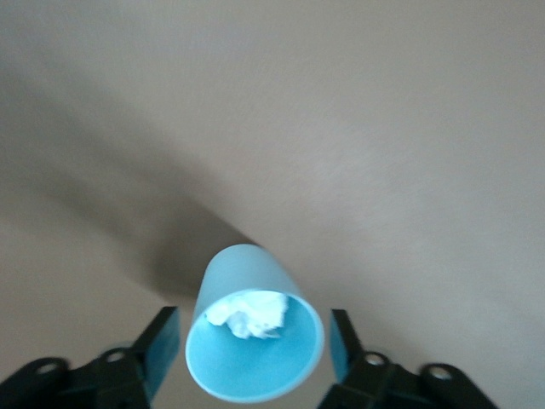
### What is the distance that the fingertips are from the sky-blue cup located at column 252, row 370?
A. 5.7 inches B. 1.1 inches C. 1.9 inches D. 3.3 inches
C. 1.9 inches

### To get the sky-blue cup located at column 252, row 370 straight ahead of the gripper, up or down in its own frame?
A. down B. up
A. down

